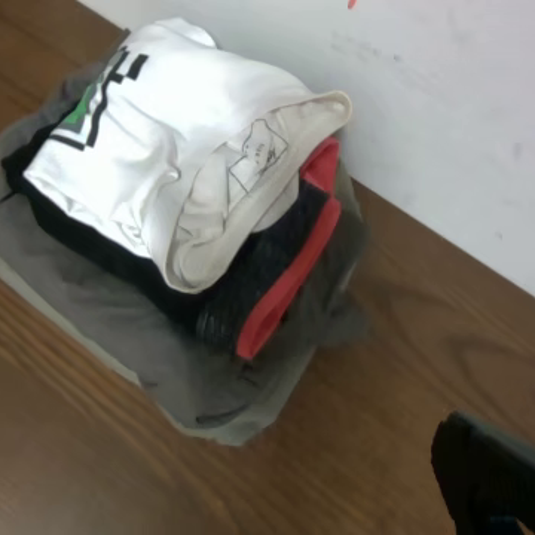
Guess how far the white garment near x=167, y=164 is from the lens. Roughly 356 mm.
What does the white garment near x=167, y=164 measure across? Roughly 180 mm.
